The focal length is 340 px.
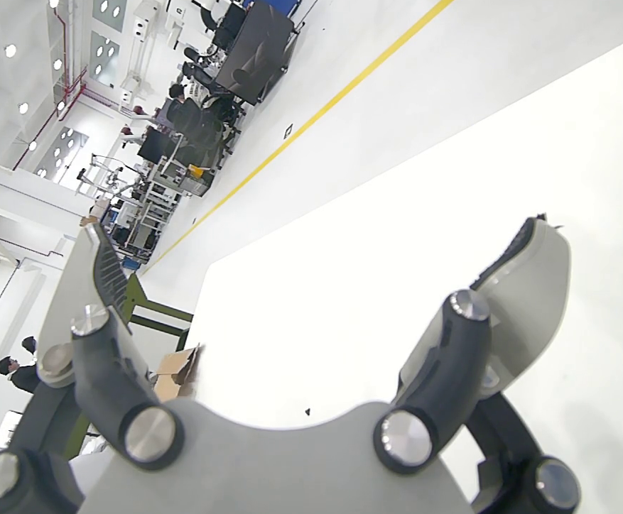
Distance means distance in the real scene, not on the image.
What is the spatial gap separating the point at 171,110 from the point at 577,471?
13.160 ft

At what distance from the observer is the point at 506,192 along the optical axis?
0.913 feet

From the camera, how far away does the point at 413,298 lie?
0.334 meters

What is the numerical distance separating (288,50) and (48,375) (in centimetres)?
382.8

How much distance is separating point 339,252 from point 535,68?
1.039 meters

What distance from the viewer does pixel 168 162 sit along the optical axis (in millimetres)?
3810

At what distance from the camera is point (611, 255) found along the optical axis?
0.206 m

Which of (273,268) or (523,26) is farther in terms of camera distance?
(523,26)

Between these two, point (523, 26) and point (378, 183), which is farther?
point (523, 26)

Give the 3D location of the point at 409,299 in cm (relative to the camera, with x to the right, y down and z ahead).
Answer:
(9.2, 3.9, 33.7)

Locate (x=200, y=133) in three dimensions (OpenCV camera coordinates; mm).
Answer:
(-1266, -1389, 3590)

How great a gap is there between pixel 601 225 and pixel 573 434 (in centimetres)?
12.6

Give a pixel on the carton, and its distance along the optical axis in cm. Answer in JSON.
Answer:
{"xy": [177, 370], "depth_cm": 79.1}

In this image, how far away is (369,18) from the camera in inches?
89.62

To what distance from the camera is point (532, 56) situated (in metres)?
1.010

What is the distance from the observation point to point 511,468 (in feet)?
0.261

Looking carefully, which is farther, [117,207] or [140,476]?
[117,207]

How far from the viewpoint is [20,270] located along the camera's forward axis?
19.293 feet
